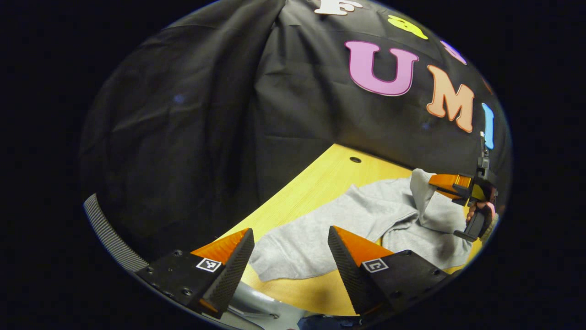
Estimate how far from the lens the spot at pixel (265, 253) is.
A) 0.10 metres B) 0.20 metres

B) 0.20 metres

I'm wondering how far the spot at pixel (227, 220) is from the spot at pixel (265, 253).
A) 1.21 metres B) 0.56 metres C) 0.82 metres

B) 0.56 metres

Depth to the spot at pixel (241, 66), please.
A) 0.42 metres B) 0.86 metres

A) 0.42 metres

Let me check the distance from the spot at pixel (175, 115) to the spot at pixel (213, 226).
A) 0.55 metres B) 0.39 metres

A) 0.55 metres

